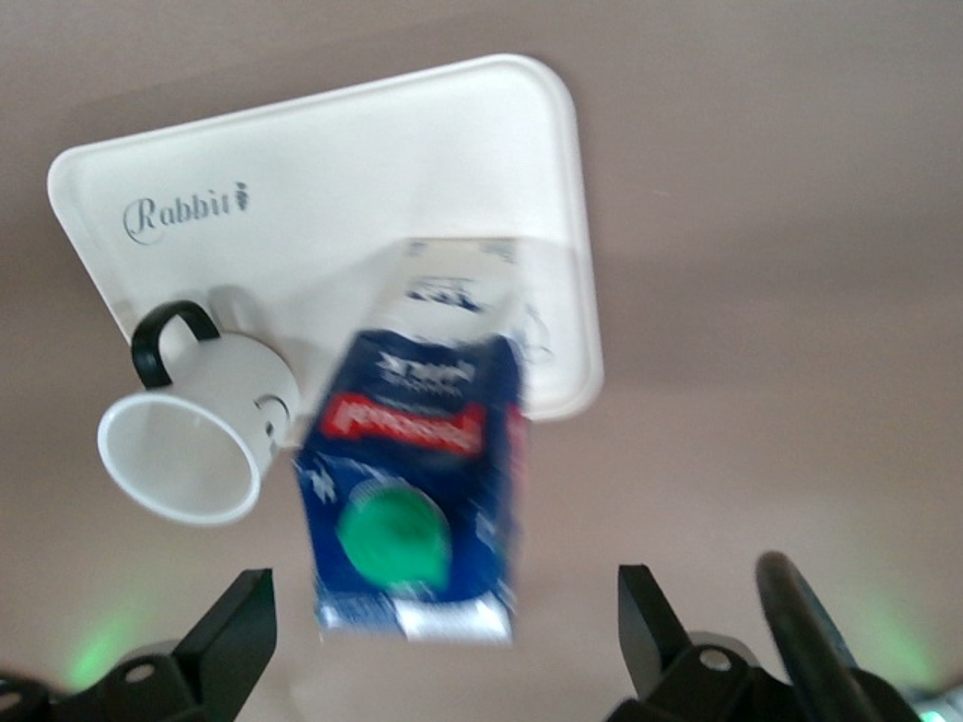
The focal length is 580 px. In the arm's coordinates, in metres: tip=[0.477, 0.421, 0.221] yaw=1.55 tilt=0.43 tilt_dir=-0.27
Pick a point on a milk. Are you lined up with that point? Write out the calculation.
Milk: pixel (414, 482)
Going straight down, the gripper lands at: (454, 534)
Offset right in the image ≈ -0.013 m
Offset up in the image ≈ 0.011 m
Image right, in the arm's axes = (cos(yaw), sin(yaw)) = (cos(1.55), sin(1.55)) = (0.021, 1.000)
Image up, in the arm's axes = (-sin(yaw), cos(yaw)) = (-1.000, 0.021)
Move = offset right × image right + offset up × image up = -0.013 × (0.021, 1.000) + 0.011 × (-1.000, 0.021) = (-0.011, -0.013) m
Goal = tip + move = (0.477, 0.421) + (-0.011, -0.013) = (0.466, 0.408) m
Length of the move = √((-0.011)² + (-0.013)²) = 0.017 m
Lined up (within 0.02 m)? 0.017 < 0.02, so yes
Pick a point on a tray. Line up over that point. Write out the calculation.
Tray: pixel (348, 167)
Going straight down, the gripper lands at: (454, 534)
Offset right in the image ≈ -0.087 m
Offset up in the image ≈ 0.065 m
Image right, in the arm's axes = (cos(yaw), sin(yaw)) = (cos(1.55), sin(1.55)) = (0.021, 1.000)
Image up, in the arm's axes = (-sin(yaw), cos(yaw)) = (-1.000, 0.021)
Move = offset right × image right + offset up × image up = -0.087 × (0.021, 1.000) + 0.065 × (-1.000, 0.021) = (-0.067, -0.086) m
Goal = tip + move = (0.477, 0.421) + (-0.067, -0.086) = (0.410, 0.335) m
Length of the move = √((-0.067)² + (-0.086)²) = 0.109 m
Lined up already (within 0.02 m)? 0.109 ≥ 0.02, so no
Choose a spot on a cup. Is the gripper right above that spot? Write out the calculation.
Cup: pixel (187, 436)
Going straight down, the gripper lands at: (454, 534)
Offset right in the image ≈ -0.192 m
Offset up in the image ≈ -0.087 m (measured in the arm's xy plane; from this camera angle, the point appears above the landing spot)
Image right, in the arm's axes = (cos(yaw), sin(yaw)) = (cos(1.55), sin(1.55)) = (0.021, 1.000)
Image up, in the arm's axes = (-sin(yaw), cos(yaw)) = (-1.000, 0.021)
Move = offset right × image right + offset up × image up = -0.192 × (0.021, 1.000) + (-0.087) × (-1.000, 0.021) = (0.083, -0.194) m
Goal = tip + move = (0.477, 0.421) + (0.083, -0.194) = (0.560, 0.227) m
Length of the move = √(0.083² + (-0.194)²) = 0.211 m
Lined up (within 0.02 m)? 0.211 ≥ 0.02, so no
